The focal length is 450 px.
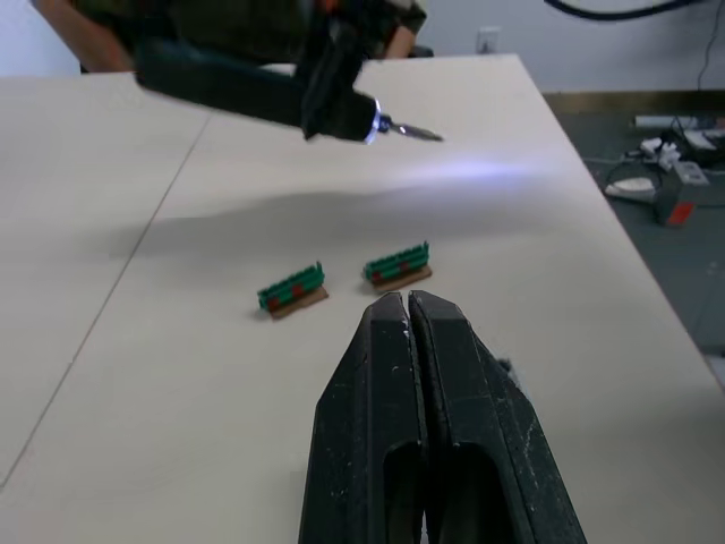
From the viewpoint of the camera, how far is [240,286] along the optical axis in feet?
0.958

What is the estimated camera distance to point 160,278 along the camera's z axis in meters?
0.303

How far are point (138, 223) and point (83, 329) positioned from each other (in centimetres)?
10.6

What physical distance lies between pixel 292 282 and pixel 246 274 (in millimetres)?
45

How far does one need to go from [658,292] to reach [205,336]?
272mm

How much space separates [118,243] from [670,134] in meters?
1.403

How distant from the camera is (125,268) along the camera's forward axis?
0.315 meters

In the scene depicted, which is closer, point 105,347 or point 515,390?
point 515,390

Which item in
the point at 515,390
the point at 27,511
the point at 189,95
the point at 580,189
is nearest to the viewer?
the point at 515,390

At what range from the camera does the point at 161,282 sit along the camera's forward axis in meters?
0.299

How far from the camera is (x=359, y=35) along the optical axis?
0.236 m

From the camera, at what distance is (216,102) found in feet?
0.858

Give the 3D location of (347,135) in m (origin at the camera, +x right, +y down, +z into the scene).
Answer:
(-0.011, -0.090, 0.292)

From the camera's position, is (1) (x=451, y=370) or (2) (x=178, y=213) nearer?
(1) (x=451, y=370)

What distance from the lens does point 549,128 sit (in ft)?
1.310

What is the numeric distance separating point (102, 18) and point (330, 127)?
0.825 m

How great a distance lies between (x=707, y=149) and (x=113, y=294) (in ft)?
4.653

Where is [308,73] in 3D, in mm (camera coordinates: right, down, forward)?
(-32, -118, 262)

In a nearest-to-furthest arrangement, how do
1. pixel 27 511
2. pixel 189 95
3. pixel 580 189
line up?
1. pixel 27 511
2. pixel 189 95
3. pixel 580 189

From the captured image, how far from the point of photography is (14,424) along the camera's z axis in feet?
0.757

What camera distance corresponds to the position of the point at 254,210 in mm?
345

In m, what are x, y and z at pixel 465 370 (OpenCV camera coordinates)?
(0.015, 0.015, 0.066)

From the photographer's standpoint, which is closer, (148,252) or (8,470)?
(8,470)
